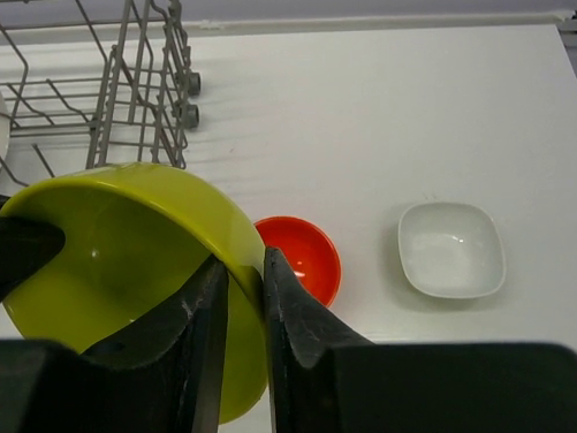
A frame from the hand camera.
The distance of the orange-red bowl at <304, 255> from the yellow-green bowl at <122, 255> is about 28.5 centimeters.
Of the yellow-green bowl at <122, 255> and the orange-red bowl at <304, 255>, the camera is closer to the yellow-green bowl.
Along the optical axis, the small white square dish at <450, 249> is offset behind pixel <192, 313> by 40.7 centimeters.
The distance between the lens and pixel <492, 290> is 44.5 centimeters.
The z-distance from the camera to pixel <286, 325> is 8.6 centimeters.
